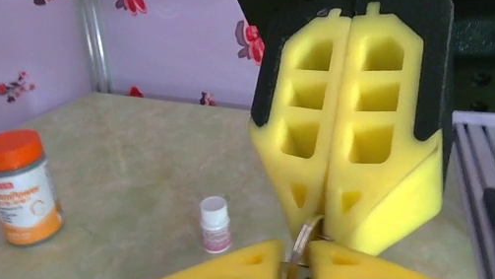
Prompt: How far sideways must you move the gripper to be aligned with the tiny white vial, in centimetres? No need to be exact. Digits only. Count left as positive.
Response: +8

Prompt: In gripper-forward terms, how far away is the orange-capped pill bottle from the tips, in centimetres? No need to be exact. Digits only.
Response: 21

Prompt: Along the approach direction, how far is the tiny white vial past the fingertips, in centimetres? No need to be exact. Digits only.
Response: 20

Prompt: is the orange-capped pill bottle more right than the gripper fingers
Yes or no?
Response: No.

